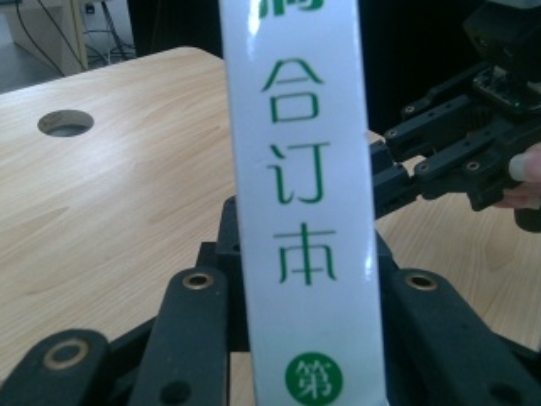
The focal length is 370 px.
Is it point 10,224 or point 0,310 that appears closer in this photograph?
point 0,310

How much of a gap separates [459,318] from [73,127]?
366 mm

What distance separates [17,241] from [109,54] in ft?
5.656

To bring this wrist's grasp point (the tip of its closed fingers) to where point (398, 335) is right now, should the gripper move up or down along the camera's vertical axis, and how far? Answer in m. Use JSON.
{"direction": "down", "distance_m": 0.018}

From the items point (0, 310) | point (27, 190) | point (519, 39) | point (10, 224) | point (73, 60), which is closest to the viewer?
point (519, 39)

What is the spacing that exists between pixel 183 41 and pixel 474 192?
1.451 meters

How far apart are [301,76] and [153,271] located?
0.700 feet

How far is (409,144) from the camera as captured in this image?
0.222 m

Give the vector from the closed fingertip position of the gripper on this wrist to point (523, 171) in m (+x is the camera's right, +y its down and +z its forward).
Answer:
(0.113, -0.021, 0.062)

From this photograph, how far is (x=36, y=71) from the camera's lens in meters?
1.498

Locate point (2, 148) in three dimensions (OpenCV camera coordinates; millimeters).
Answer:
(-230, -47, 299)

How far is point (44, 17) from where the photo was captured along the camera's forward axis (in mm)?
1311

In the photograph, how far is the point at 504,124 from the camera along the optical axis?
186mm

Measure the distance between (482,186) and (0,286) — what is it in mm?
276

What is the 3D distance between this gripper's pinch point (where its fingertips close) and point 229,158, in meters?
0.246

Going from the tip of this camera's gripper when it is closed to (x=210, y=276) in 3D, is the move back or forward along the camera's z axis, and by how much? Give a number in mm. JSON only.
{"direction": "back", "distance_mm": 38}

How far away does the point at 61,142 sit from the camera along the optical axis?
0.319 metres

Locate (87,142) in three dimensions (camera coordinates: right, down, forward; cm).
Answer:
(-16.9, -5.5, 32.6)

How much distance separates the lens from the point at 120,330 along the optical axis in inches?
8.18

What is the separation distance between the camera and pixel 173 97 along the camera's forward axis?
1.358 ft

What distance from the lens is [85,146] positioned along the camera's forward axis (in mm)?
321

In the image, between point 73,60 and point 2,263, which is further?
point 73,60

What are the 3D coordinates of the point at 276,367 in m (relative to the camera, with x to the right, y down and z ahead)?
(0.001, 0.027, 0.061)

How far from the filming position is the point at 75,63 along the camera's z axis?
144.0 cm

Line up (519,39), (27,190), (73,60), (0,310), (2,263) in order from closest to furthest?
1. (519,39)
2. (0,310)
3. (2,263)
4. (27,190)
5. (73,60)

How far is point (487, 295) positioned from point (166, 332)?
11.52 inches

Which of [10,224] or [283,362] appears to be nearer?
[283,362]
